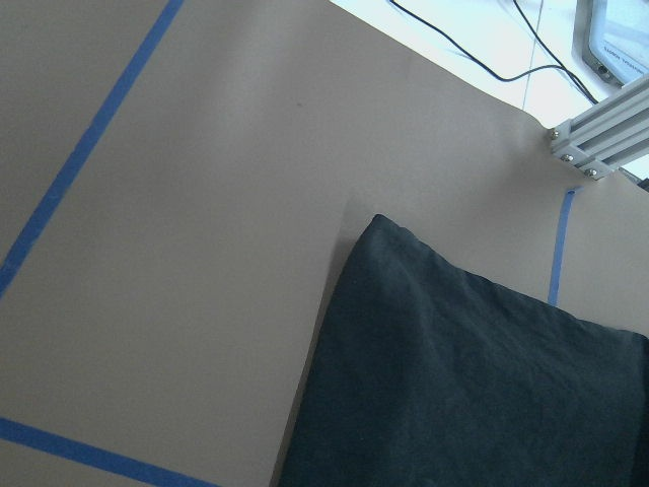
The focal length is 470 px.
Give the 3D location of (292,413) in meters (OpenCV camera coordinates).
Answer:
(-0.022, 0.113, 0.320)

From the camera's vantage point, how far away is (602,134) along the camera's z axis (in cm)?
43.5

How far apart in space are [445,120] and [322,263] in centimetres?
19.2

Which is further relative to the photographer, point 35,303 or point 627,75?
point 627,75

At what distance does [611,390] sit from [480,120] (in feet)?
0.90

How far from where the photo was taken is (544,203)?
45.7 centimetres

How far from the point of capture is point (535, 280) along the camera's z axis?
0.43 m

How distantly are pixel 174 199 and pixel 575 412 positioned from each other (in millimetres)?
368

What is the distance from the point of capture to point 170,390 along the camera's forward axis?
29.4 centimetres

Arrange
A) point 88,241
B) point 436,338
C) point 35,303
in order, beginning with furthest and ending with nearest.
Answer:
point 436,338, point 88,241, point 35,303

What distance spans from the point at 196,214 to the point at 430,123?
232 mm

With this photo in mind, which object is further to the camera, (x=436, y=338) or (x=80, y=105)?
(x=436, y=338)

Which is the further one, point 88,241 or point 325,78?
point 325,78

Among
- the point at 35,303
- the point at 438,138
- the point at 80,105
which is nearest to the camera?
the point at 35,303

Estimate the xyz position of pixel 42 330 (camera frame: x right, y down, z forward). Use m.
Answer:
(-0.167, 0.050, 0.278)

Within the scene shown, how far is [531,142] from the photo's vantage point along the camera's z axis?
47.1 cm

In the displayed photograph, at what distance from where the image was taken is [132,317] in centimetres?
29.7

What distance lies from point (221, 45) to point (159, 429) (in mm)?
287

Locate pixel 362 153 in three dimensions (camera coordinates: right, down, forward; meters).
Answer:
(0.032, -0.078, 0.397)

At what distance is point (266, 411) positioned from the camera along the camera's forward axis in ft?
1.03

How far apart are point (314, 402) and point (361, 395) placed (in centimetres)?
3.4

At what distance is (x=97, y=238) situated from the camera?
0.30m

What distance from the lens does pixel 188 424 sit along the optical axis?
0.29m
